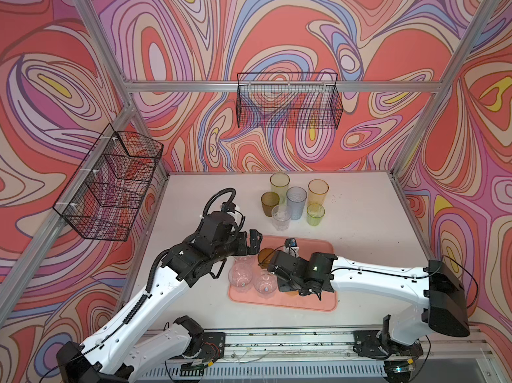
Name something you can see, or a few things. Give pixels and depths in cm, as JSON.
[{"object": "brown short cup", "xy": [265, 256], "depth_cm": 87.1}, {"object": "olive brown short cup", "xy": [269, 200], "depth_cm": 103.2}, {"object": "tall yellow-green cup", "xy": [279, 182], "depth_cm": 101.3}, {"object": "green short cup", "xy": [315, 212], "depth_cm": 103.6}, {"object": "tall orange cup", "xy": [317, 188], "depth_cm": 99.4}, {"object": "aluminium base rail", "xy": [453, 343], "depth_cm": 77.3}]
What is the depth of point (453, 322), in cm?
42.1
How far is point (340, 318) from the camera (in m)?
0.82
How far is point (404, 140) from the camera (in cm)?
113.7
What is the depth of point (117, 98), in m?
0.90
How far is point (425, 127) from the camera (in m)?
1.04
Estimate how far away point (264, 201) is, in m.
1.01
